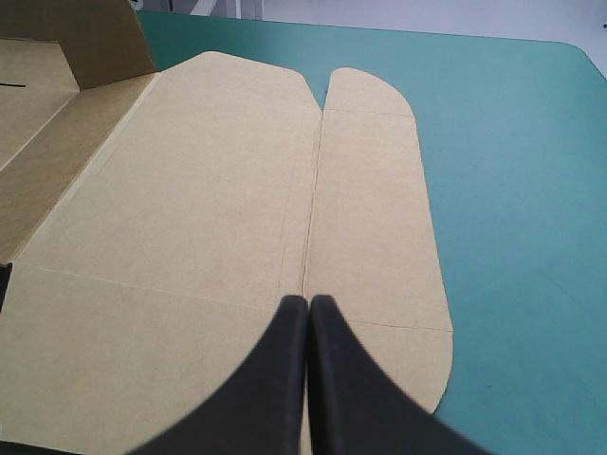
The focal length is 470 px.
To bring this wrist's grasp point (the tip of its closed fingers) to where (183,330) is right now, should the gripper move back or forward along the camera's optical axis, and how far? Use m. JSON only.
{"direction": "forward", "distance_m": 0.147}

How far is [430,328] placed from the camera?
300mm

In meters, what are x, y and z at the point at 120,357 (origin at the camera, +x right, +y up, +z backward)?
(-0.098, -0.082, -0.255)

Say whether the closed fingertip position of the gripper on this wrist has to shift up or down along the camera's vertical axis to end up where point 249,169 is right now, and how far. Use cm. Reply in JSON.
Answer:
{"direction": "up", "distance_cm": 6.2}

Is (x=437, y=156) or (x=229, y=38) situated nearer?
(x=437, y=156)

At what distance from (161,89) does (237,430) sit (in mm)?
453

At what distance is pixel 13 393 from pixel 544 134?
50.1 cm

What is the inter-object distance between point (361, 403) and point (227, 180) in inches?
12.36

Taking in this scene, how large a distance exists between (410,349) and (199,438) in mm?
245

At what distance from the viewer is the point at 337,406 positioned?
0.07 metres

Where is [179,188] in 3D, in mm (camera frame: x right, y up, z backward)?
(-95, 13, -363)

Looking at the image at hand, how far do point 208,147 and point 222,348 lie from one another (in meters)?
0.20

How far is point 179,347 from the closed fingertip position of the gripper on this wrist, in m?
0.16

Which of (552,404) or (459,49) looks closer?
(552,404)

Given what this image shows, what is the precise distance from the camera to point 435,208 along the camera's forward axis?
398mm

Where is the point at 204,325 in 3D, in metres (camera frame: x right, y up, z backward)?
(-0.057, -0.070, -0.273)

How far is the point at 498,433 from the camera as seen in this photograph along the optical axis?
0.26 meters

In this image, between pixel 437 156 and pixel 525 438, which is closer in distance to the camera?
pixel 525 438

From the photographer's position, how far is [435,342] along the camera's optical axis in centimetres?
29.7

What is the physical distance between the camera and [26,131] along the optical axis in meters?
0.41

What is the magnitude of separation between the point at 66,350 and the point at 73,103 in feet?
0.91

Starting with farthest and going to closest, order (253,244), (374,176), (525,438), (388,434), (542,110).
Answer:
(542,110), (374,176), (253,244), (525,438), (388,434)

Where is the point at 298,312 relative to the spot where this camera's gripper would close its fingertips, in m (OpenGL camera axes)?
(-0.002, 0.008, 0.016)

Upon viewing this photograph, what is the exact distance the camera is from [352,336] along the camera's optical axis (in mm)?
97

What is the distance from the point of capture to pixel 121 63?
1.573ft

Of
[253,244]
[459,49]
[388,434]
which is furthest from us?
[459,49]

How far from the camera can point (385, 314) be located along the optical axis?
0.987ft
